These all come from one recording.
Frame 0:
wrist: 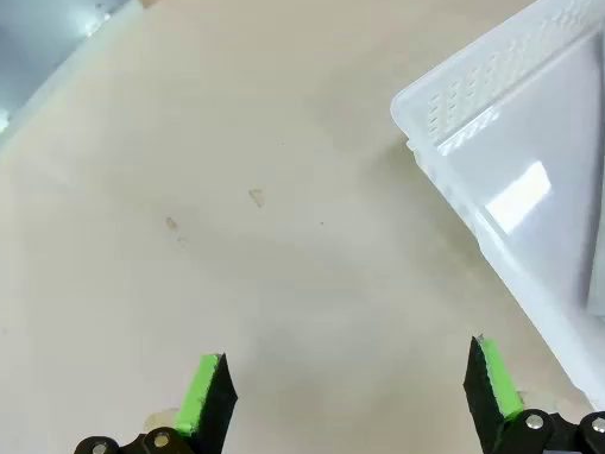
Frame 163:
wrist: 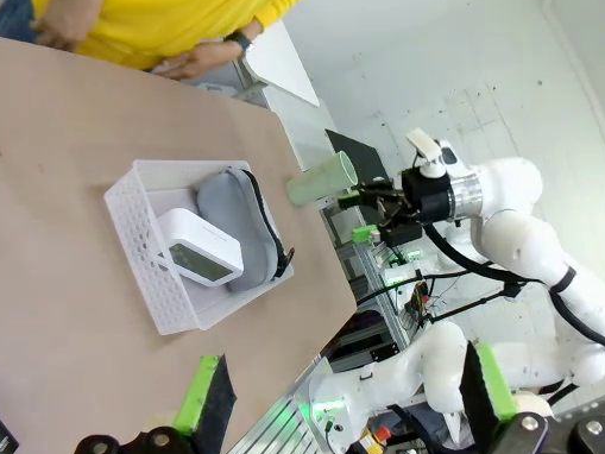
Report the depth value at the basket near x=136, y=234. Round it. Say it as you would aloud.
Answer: forty-nine centimetres
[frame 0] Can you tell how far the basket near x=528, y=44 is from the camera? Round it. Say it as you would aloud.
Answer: nineteen centimetres
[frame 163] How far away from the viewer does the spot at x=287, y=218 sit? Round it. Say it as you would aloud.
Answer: ninety-seven centimetres
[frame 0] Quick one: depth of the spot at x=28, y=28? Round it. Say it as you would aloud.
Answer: one hundred thirty centimetres
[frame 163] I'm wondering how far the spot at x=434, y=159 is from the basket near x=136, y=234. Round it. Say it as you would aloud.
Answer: forty-three centimetres
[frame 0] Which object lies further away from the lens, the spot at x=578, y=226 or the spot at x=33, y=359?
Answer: the spot at x=33, y=359
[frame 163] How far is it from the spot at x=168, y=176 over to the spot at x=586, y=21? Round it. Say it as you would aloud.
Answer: two hundred ninety-four centimetres
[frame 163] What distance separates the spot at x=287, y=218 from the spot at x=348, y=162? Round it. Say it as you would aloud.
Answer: twenty centimetres
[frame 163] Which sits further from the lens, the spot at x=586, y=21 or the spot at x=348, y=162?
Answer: the spot at x=586, y=21
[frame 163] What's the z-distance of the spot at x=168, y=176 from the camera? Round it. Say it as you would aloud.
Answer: fifty-eight centimetres
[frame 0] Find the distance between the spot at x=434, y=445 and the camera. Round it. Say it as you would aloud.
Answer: twenty-two centimetres
